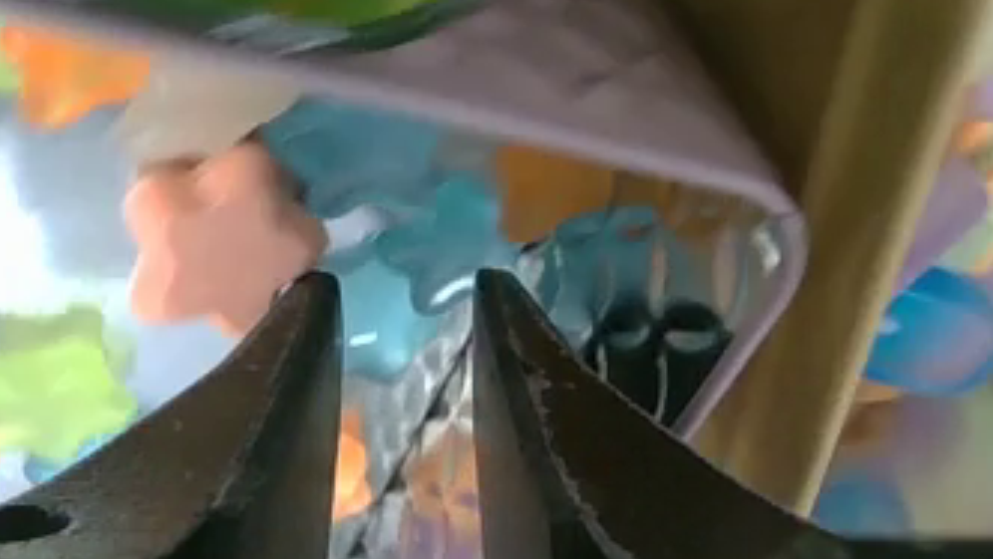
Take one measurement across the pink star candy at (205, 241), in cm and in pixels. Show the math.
Real size ≈ 2.4 cm
Endpoints: (139, 248), (323, 231)
Size in pixels = √((323 − 139)² + (248 − 231)²) = 185 px
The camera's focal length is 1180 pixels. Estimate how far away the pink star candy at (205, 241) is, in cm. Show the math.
Distance from the camera = focal length × real size / size in pixels = 1180 × 2.4 / 185 = 15.3 cm
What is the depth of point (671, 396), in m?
0.13
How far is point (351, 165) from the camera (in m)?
0.15
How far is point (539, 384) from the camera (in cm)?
10.2
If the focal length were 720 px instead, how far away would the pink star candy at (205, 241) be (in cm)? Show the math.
Distance from the camera = focal length × real size / size in pixels = 720 × 2.4 / 185 = 9.3 cm
